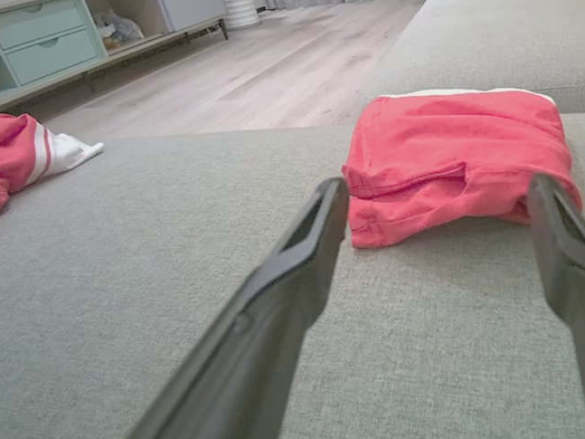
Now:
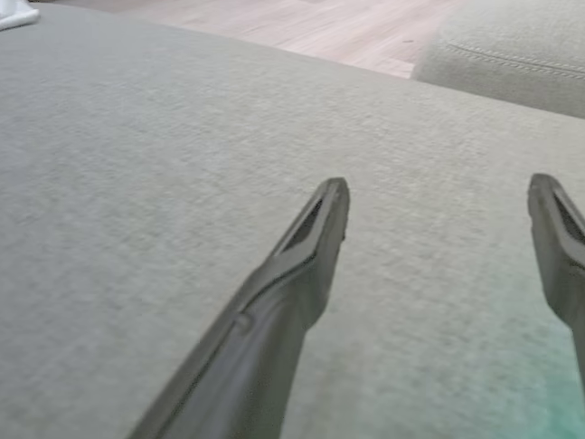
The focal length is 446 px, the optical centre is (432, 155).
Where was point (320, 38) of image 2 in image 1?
[249, 127]
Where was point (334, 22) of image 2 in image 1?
[257, 111]
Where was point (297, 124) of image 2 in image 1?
[325, 151]
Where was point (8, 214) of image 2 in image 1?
[228, 207]
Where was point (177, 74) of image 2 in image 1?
[241, 149]
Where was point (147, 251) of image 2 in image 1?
[301, 197]
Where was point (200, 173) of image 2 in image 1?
[299, 175]
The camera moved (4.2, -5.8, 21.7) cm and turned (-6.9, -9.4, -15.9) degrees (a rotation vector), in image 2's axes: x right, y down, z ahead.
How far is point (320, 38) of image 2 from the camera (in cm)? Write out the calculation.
Match in image 1: (249, 127)
Lens distortion: small
Corrected for the turn = (249, 127) rotated by (6.9, 9.4, 15.9) degrees = (347, 38)
Shift in x = 347 − 320 = 27 px
Pixels from centre = 347 − 432 = -85 px
Depth = (focal length × move right − pixels from centre × move ahead) / shift = (446 × 4.2 − (-85) × 21.7) / 27 = (1873.2 − (-1844.5)) / 27 = 3717.7 / 27 = 137.7 cm
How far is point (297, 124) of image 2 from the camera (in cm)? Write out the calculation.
Match in image 1: (325, 151)
Lens distortion: small
Corrected for the turn = (325, 151) rotated by (6.9, 9.4, 15.9) degrees = (411, 79)
Shift in x = 411 − 297 = 114 px
Pixels from centre = 411 − 432 = -21 px
Depth = (focal length × move right − pixels from centre × move ahead) / shift = (446 × 4.2 − (-21) × 21.7) / 114 = (1873.2 − (-455.7)) / 114 = 2328.9 / 114 = 20.4 cm
